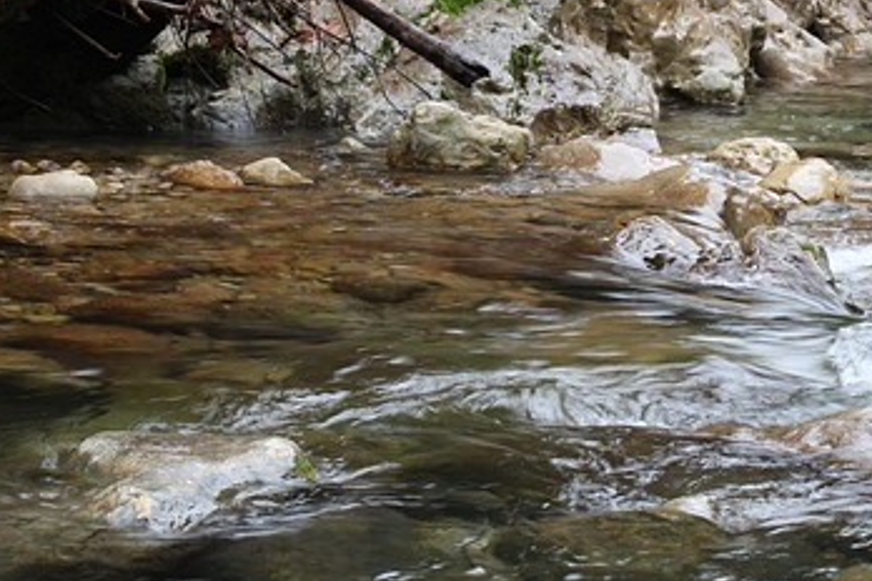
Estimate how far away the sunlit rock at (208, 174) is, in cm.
694.5
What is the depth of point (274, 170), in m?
7.18
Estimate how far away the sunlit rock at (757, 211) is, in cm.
698.8
